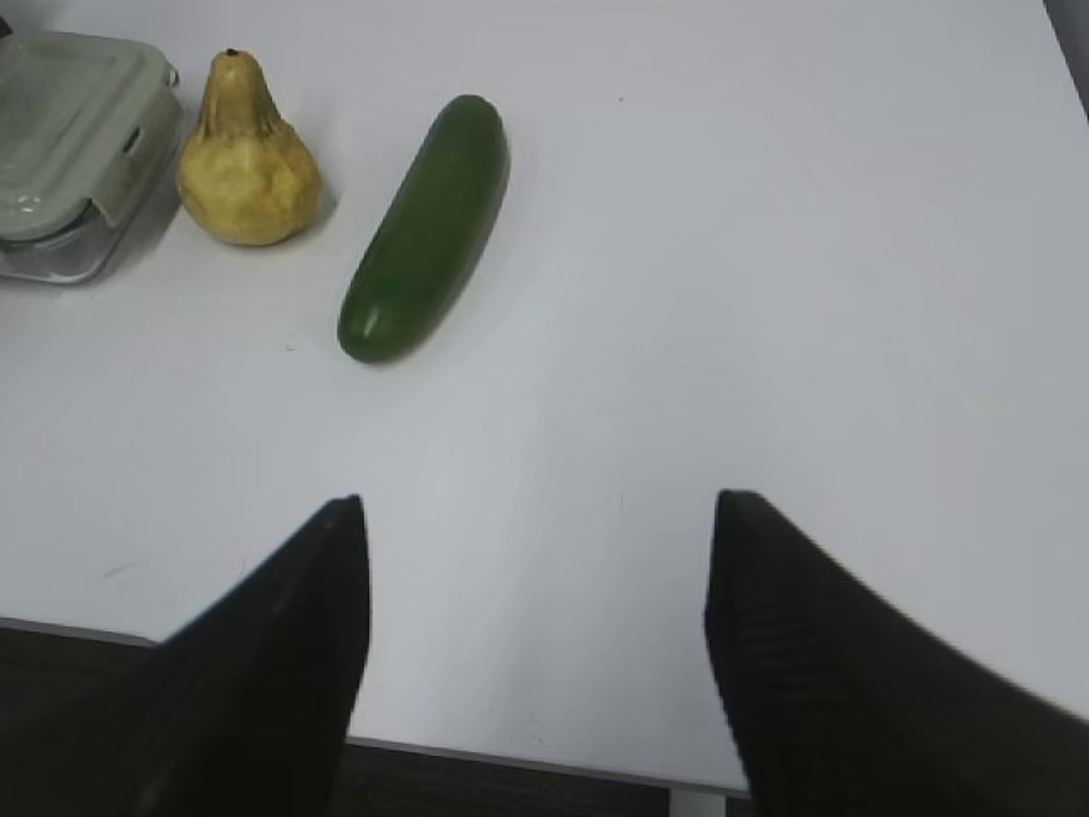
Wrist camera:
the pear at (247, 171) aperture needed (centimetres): 6
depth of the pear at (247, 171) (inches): 16
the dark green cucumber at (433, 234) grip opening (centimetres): 5
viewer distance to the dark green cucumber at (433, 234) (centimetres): 40
